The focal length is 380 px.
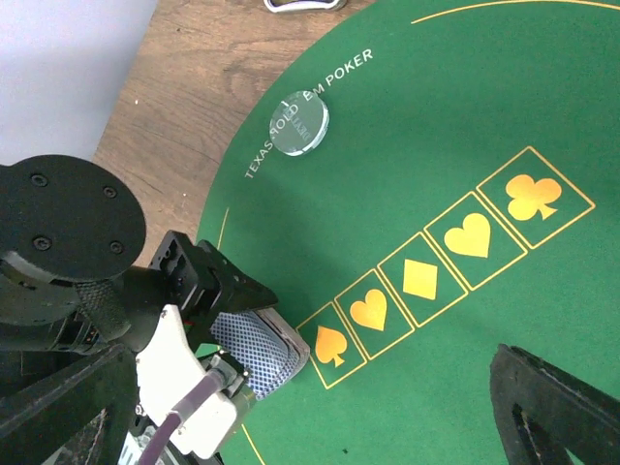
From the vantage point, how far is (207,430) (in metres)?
0.207

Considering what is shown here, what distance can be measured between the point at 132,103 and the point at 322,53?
314 millimetres

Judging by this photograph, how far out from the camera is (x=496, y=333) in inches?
9.52

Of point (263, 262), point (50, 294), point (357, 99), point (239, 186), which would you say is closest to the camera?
point (50, 294)

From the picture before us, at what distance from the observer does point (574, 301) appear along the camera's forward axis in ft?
0.729

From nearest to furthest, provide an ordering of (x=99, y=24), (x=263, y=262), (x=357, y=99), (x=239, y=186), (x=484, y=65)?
1. (x=484, y=65)
2. (x=357, y=99)
3. (x=263, y=262)
4. (x=239, y=186)
5. (x=99, y=24)

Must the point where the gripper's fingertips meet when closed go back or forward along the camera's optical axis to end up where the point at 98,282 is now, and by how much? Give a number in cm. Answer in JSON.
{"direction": "forward", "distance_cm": 5.6}

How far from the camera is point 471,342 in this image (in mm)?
249

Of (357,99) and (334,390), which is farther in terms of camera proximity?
(357,99)

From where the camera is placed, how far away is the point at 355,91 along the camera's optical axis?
330 mm

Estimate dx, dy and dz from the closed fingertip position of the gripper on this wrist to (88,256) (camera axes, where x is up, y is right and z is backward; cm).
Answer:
(2.5, -8.8, -5.2)

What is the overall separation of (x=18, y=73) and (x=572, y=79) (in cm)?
64.3

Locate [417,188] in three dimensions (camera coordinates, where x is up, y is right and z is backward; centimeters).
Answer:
(3.3, 8.2, -28.6)

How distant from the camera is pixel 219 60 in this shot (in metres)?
0.441

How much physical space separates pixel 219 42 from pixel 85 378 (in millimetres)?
456

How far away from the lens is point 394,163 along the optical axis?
11.75 inches

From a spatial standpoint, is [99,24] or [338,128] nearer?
[338,128]

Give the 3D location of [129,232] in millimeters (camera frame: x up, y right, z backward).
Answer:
(0, -78, -164)

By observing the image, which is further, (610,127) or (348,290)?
(348,290)

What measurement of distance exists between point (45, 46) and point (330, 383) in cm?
58.6

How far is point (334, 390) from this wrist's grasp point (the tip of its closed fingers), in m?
0.221

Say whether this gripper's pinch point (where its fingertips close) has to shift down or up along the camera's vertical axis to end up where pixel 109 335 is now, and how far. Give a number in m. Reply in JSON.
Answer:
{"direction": "down", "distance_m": 0.021}

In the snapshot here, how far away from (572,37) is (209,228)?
0.341m

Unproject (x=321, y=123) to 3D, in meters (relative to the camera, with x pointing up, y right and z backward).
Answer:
(0.097, 0.012, -0.336)

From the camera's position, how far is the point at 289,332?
0.978 ft

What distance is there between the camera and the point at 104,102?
607mm

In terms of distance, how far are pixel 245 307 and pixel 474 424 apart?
17.0 centimetres
